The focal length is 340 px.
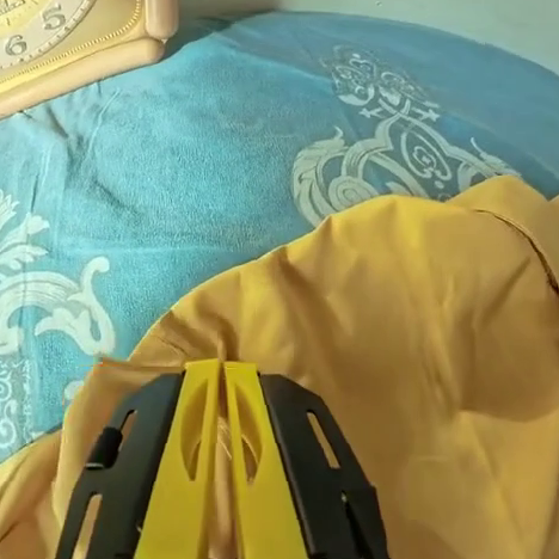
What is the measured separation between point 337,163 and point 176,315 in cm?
16.6

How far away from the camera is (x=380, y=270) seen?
7.63 inches

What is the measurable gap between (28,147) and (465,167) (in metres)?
0.392

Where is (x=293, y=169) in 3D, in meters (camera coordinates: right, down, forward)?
(0.012, -0.082, 0.250)

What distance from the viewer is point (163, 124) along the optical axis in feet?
0.885

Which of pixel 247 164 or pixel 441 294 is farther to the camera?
pixel 247 164

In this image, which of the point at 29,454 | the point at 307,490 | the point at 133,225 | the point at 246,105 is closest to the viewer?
the point at 307,490

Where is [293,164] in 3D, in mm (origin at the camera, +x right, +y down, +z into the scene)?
(12, -87, 252)

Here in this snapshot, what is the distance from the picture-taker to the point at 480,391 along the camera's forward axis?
6.99 inches

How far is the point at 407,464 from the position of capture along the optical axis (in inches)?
6.47

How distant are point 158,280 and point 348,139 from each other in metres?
0.186

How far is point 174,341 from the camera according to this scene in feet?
0.602

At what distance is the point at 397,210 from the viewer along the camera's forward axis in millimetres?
190

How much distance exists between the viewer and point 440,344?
17.9 centimetres

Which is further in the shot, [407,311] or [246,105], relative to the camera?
[246,105]

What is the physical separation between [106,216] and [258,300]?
5.17 inches

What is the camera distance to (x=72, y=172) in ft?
0.803

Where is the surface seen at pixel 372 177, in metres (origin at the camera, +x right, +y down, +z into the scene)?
(0.070, -0.078, 0.253)

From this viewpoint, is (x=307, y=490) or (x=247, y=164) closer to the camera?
(x=307, y=490)

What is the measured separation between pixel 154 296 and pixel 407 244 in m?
0.153

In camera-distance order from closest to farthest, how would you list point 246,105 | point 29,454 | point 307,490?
point 307,490 → point 29,454 → point 246,105

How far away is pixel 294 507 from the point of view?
6.3 cm

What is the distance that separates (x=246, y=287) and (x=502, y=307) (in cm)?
15.0
